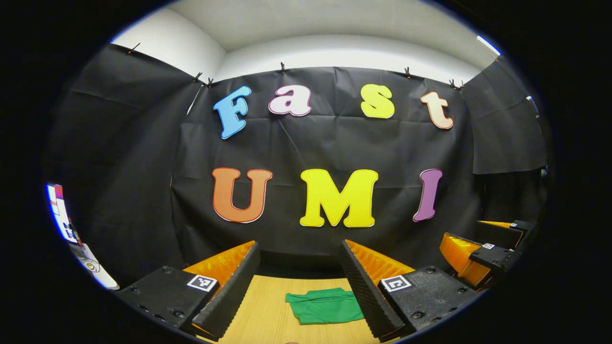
Relative to the camera, the spot at pixel [246, 237] sits at a depth of 487 millimetres.
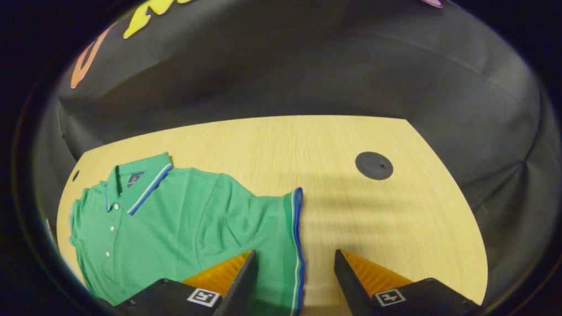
Relative to the camera, the spot at pixel [435, 192] sits at a depth of 168 millimetres.
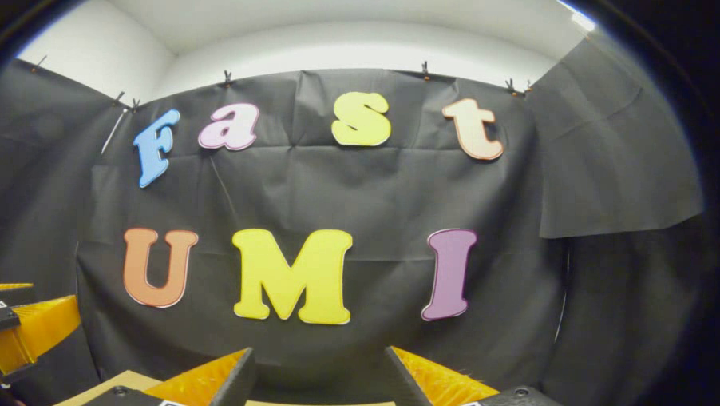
Relative to the camera, the spot at pixel [390, 321] sits at a depth of 657 millimetres.
